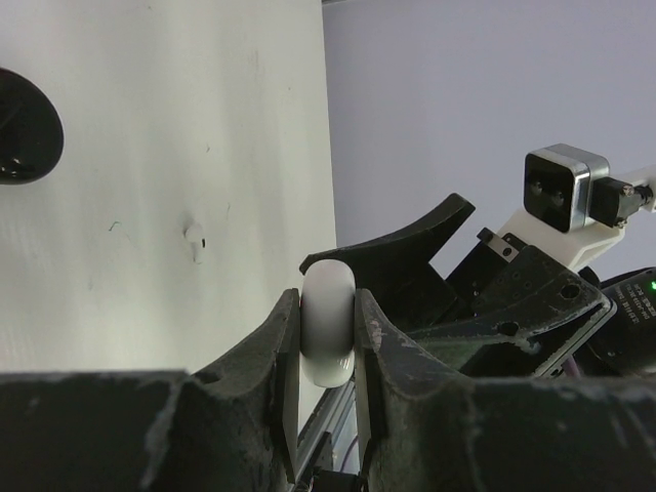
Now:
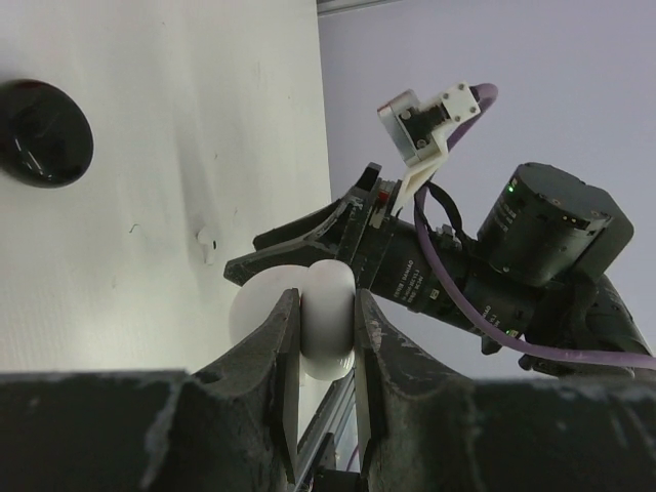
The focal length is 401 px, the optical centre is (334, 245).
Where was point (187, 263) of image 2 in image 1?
[173, 262]
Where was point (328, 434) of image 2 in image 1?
[325, 433]
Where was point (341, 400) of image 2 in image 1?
[340, 399]
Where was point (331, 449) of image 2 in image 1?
[328, 448]
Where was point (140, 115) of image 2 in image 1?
[123, 106]
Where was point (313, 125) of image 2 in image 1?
[314, 118]
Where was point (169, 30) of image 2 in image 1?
[156, 16]
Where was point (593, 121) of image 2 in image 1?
[606, 117]
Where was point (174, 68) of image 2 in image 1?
[162, 57]
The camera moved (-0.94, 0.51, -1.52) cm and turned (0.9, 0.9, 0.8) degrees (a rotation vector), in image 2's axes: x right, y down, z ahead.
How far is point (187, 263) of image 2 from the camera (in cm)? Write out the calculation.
Same point in image 1: (173, 262)
Lens distortion: small
Without the rotation = (173, 262) rotated by (-0.9, -0.9, -0.8) degrees = (166, 271)
Parallax in x = 166 - 187 = -21 px
Pixels from centre = 166 - 334 = -168 px
Depth = (focal length × move right - pixels from centre × move ahead) / parallax = (401 × (-0.94) - (-168) × (-1.52)) / (-21) = (-376.94 - 255.36) / (-21) = -632.3 / (-21) = 30.1 cm
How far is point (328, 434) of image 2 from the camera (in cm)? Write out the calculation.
Same point in image 1: (325, 433)
Lens distortion: small
Without the rotation = (325, 433) rotated by (-0.9, -0.9, -0.8) degrees = (321, 441)
Parallax in x = 321 - 328 = -7 px, too small to triangulate
Depth ≈ 63.1 cm
